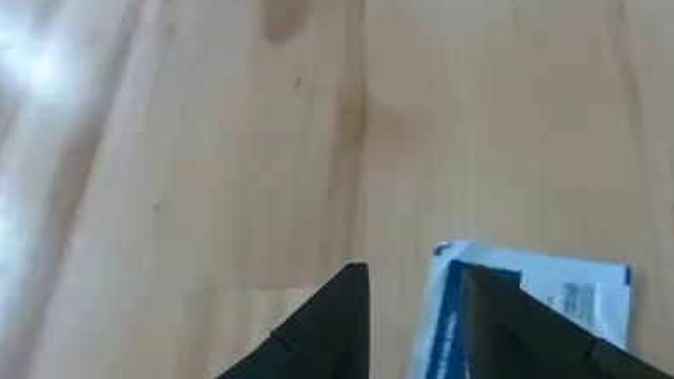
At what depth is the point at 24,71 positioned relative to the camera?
0.240 meters

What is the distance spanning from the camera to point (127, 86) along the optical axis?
0.217 metres

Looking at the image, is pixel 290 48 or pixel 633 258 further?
pixel 290 48

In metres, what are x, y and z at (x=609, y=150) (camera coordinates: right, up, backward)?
(0.075, 0.011, -0.149)

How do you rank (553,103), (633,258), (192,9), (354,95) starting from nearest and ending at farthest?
(633,258) → (553,103) → (354,95) → (192,9)

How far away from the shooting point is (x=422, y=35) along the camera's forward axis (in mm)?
188

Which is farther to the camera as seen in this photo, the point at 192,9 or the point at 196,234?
the point at 192,9

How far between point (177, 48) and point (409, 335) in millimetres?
145

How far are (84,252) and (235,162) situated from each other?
0.186 ft

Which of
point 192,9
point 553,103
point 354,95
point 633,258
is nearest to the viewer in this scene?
point 633,258

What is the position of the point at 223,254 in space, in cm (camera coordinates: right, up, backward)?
(-3.4, -2.0, -16.9)

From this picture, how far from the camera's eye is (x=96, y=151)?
0.672 feet

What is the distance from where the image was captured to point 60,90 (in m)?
0.228

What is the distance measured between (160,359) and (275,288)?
0.038 metres

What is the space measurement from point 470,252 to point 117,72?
0.156 m

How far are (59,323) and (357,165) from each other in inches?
4.07

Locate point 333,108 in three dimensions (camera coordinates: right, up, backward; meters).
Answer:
(-0.001, 0.026, -0.183)

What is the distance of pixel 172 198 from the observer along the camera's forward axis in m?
0.185

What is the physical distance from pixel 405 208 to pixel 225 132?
0.071 m

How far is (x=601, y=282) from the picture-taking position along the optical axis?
0.436 feet

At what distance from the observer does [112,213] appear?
0.620 feet

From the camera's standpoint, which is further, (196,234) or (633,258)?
(196,234)

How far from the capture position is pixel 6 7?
26.7cm
